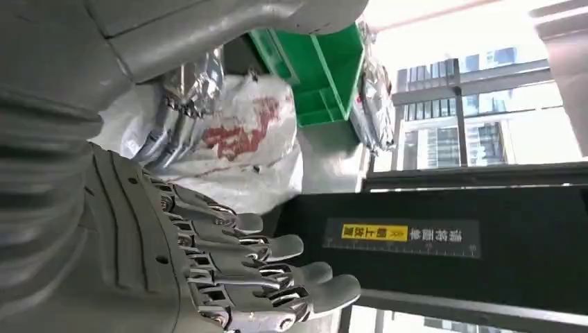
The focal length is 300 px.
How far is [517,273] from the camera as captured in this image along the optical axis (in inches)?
12.23

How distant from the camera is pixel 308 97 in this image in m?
0.553

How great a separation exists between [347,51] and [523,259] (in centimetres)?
54.2

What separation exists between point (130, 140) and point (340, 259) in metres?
0.289

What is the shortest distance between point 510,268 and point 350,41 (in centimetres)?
54.9

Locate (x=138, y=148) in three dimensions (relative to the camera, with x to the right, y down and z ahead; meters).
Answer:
(-0.146, -0.019, 0.279)

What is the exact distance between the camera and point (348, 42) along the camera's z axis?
683 mm

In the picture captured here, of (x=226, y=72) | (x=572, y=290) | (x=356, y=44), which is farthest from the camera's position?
(x=356, y=44)

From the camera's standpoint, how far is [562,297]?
0.285 meters

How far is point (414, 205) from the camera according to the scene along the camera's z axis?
406 mm

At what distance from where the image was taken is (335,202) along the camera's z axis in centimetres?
46.0

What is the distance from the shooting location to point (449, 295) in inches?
12.80

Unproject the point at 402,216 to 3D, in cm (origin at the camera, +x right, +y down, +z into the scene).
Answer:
(14.6, 6.5, 40.3)

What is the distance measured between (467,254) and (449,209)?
60 mm

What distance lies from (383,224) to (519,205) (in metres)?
0.159

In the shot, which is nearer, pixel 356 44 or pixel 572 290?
pixel 572 290

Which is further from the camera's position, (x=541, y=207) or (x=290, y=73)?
(x=290, y=73)

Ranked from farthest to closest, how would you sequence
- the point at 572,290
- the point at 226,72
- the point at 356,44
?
the point at 356,44
the point at 226,72
the point at 572,290

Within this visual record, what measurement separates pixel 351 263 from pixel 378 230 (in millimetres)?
58

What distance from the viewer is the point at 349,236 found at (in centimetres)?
41.7

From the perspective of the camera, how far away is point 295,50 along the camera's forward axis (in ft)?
1.631

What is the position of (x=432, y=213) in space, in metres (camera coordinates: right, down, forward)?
(0.179, 0.058, 0.389)
